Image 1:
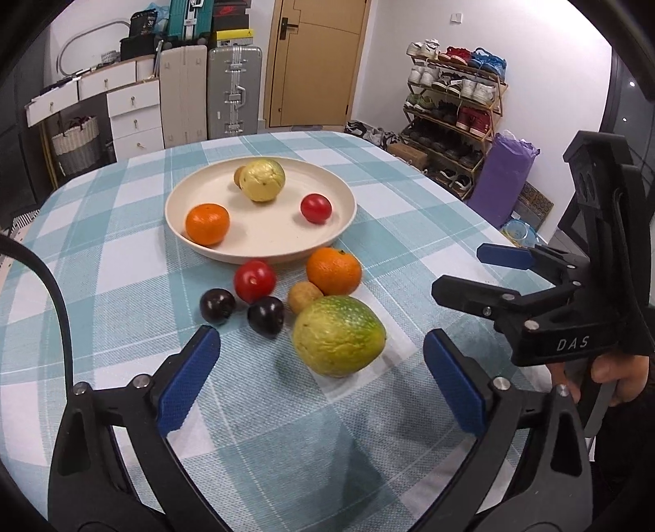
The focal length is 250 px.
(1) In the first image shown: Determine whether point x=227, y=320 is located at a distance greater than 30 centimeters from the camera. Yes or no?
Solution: no
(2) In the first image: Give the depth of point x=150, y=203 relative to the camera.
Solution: 27.2 centimeters
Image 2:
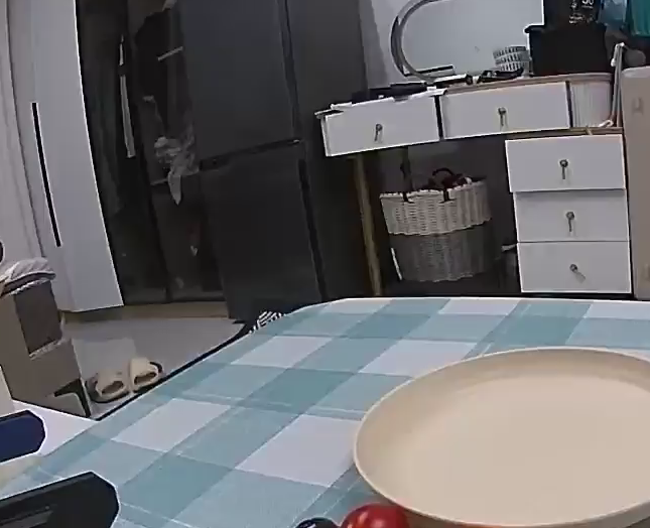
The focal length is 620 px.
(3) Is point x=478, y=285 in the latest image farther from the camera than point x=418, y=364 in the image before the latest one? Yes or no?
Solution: yes
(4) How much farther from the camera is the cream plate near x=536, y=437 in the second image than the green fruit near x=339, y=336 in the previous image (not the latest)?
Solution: 20.8 centimeters
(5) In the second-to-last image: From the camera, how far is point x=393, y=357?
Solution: 17.6 centimeters
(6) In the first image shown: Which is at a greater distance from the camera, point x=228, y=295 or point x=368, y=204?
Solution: point x=368, y=204
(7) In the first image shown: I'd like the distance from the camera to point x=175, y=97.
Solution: 127.2 centimeters
